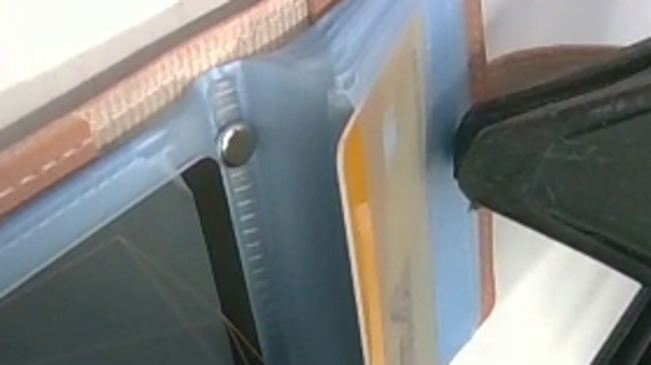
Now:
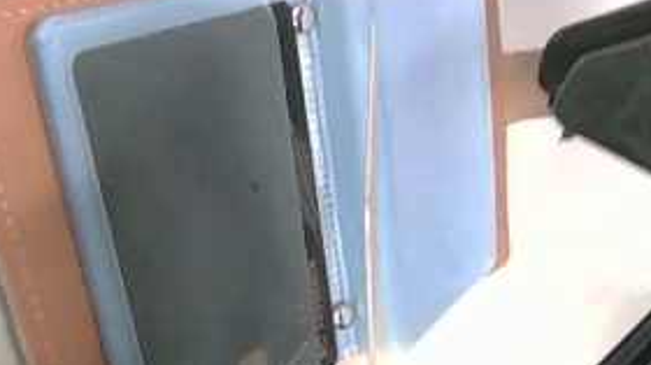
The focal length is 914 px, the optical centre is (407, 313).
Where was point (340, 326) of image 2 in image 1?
out of view
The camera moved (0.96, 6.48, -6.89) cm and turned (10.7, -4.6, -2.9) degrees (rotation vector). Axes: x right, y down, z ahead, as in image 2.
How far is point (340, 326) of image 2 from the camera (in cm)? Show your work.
Same point in image 1: out of view, so can't triangulate
Depth ≈ 22.3 cm
